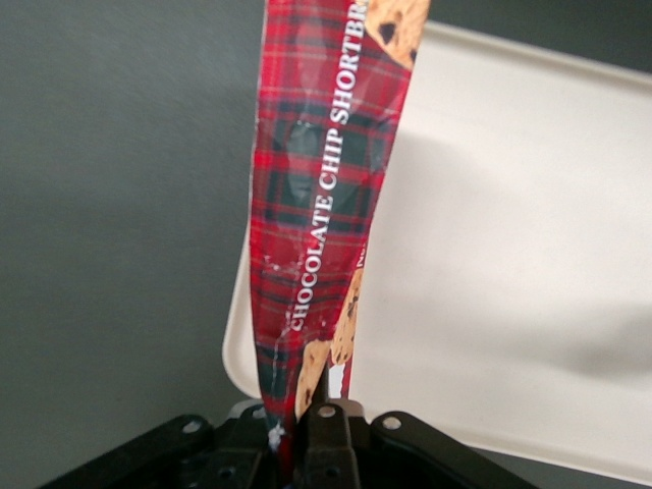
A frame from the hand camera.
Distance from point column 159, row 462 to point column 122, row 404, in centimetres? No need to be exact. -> They're about 23 centimetres apart.
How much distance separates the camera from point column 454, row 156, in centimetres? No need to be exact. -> Maybe 26 centimetres.
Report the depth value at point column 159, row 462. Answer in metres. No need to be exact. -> That's 0.10 metres.
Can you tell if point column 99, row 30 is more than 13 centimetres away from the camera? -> yes
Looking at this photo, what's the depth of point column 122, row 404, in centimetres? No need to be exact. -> I'd estimate 29 centimetres.
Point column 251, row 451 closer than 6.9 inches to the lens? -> yes
